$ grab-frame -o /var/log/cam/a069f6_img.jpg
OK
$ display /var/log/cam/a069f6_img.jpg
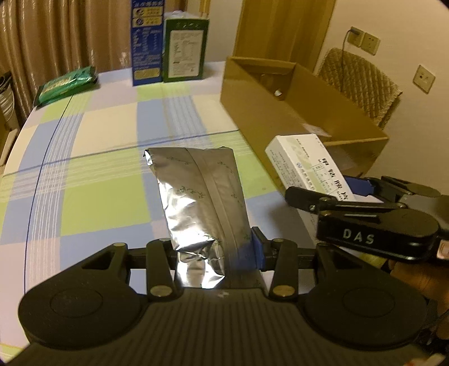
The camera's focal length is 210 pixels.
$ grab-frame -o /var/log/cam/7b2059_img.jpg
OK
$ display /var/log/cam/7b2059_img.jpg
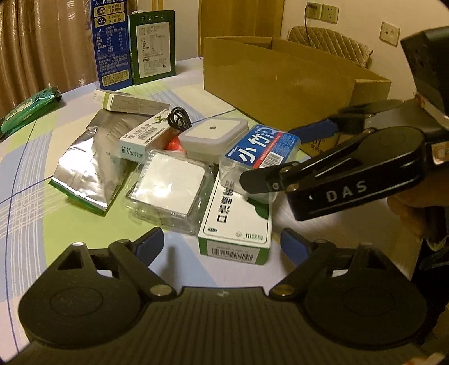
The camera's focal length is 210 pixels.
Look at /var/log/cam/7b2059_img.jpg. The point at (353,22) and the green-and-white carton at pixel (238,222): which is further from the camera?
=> point at (353,22)
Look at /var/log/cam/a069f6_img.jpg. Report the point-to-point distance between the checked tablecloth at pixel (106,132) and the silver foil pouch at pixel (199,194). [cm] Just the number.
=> 36.5
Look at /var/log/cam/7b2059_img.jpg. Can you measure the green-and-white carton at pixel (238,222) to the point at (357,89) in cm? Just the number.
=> 19.8
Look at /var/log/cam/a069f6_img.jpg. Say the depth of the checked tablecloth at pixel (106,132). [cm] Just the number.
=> 37.9
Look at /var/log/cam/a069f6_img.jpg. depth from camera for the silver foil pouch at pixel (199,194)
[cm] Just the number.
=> 11.6
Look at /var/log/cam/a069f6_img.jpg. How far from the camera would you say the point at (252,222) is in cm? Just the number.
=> 29.7
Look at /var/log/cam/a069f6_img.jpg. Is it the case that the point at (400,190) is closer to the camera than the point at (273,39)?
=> Yes
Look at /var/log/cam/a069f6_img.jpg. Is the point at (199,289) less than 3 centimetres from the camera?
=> No
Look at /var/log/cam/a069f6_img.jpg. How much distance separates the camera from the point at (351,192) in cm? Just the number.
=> 18.7
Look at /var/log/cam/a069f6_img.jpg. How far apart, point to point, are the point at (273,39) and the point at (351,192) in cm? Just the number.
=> 81.2
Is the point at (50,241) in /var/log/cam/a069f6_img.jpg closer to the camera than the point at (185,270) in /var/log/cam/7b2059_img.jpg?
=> No
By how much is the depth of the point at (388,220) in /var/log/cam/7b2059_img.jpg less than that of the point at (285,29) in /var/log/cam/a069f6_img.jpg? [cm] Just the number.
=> 49.9
